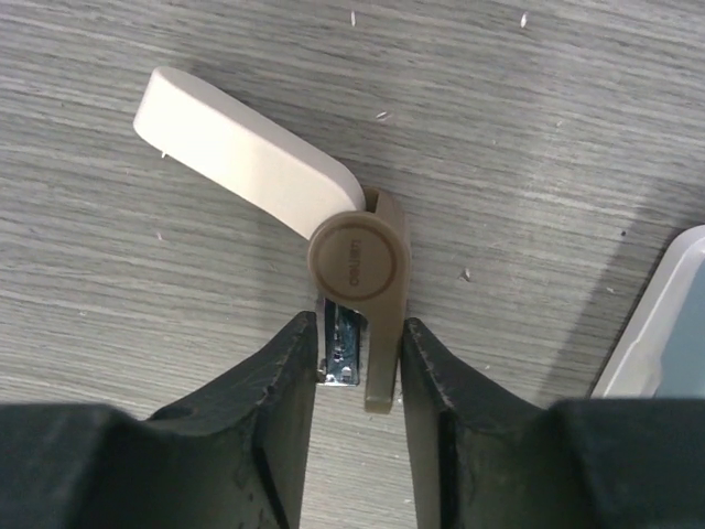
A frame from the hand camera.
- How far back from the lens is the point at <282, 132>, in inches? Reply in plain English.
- The z-distance from the camera to the point at <282, 132> is 4.8 inches.
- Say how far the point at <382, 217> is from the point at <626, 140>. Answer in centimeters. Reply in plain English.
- In the real scene, the point at <382, 217> and the point at <626, 140> are separated by 7.2 centimeters, point to point.
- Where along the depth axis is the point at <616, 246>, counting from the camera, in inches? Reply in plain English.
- The camera sees the point at <616, 246> at a depth of 5.5 inches.
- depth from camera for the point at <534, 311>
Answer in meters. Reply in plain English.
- The point at <534, 311> sits 0.149 meters from the camera.
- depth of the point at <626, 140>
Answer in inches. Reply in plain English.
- In camera coordinates, the point at <626, 140> has a depth of 5.0 inches.
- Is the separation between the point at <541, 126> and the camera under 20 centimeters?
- Yes.
